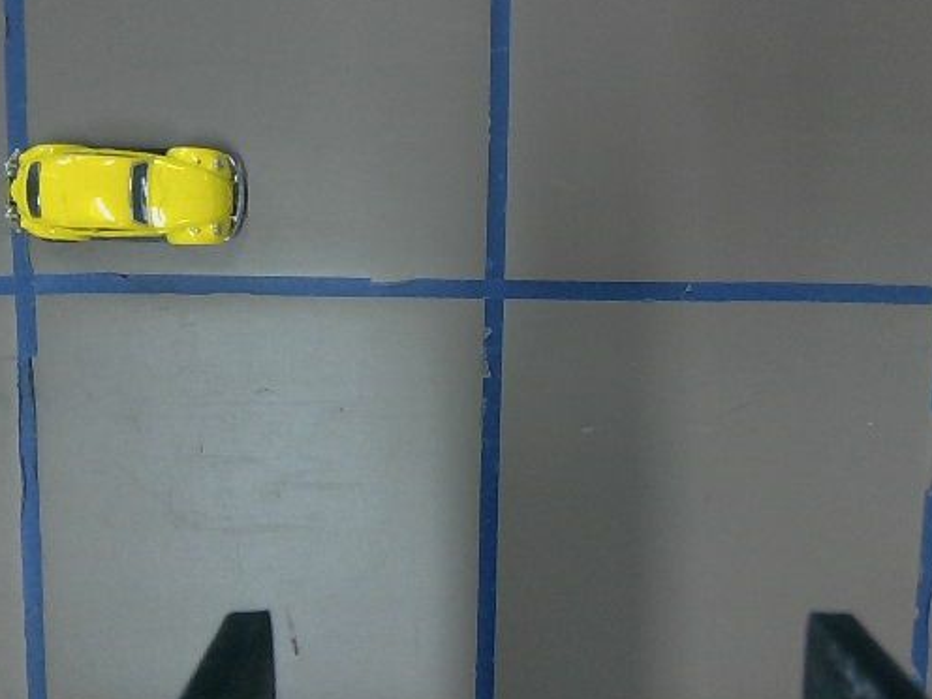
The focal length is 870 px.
Does the car at (x=70, y=194) lie left or right of the jaws?
=> left
What forward advance puts the fingertips level with the car at (x=70, y=194)?
=> approx. 0.260 metres
Along the gripper frame's vertical axis, how far is the car at (x=70, y=194) from where the gripper points?
=> up by 0.088 metres
